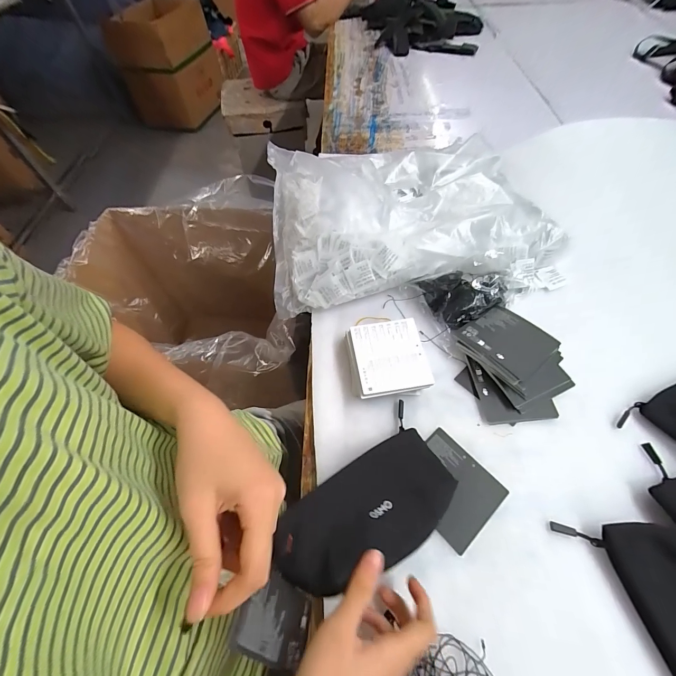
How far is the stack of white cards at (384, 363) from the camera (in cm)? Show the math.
Opposite edges: (352, 378), (430, 366)
Physical span: about 10.8 cm
Span in the image = sqrt((430 - 352)^2 + (378 - 366)^2) = 79 px
Focal length: about 320 px
Distance from the camera = focal length * physical span / span in the image = 320 * 10.8 / 79 = 43.7 cm
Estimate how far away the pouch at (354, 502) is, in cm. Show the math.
Opposite edges: (284, 578), (442, 463)
Physical span: about 19.4 cm
Span in the image = sqrt((442 - 284)^2 + (578 - 463)^2) = 195 px
Distance from the camera = focal length * physical span / span in the image = 320 * 19.4 / 195 = 31.8 cm
